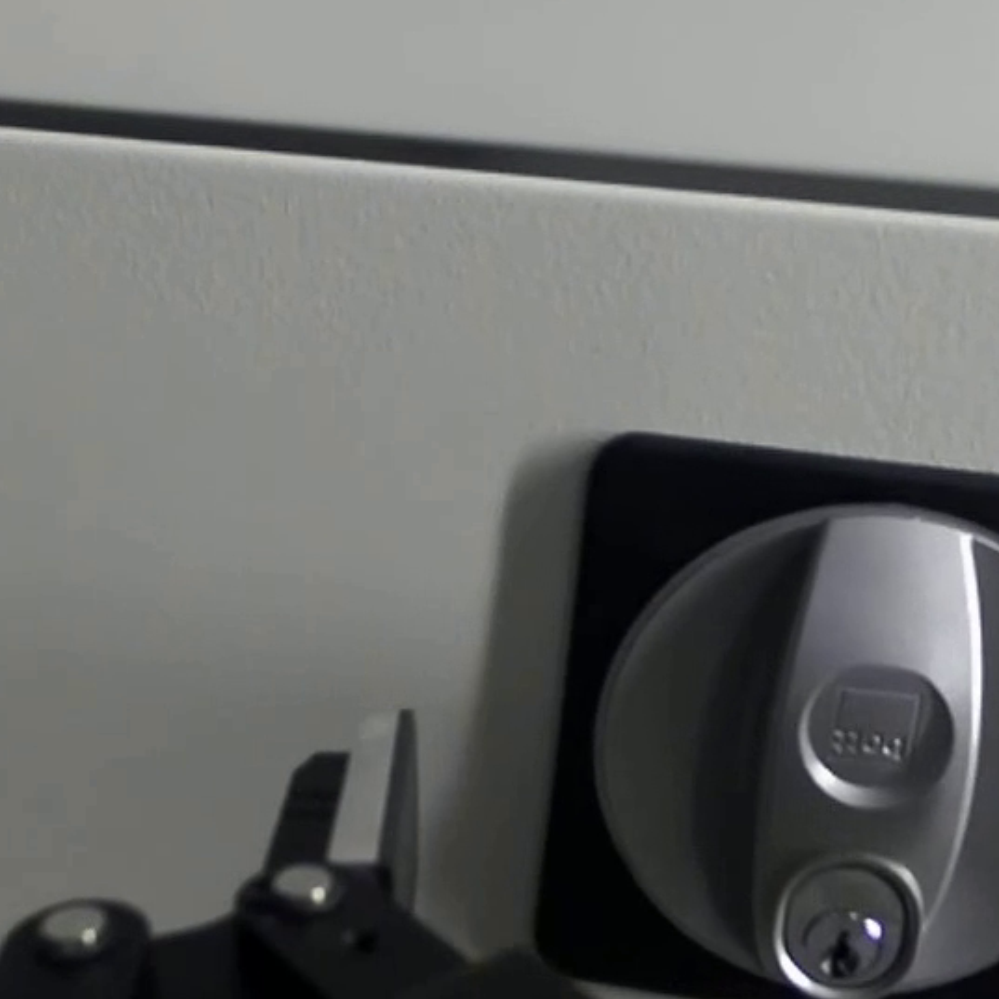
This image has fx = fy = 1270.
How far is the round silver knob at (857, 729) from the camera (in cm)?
18.5
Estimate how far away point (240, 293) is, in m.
0.203
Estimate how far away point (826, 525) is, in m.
0.183
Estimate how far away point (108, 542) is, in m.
0.212
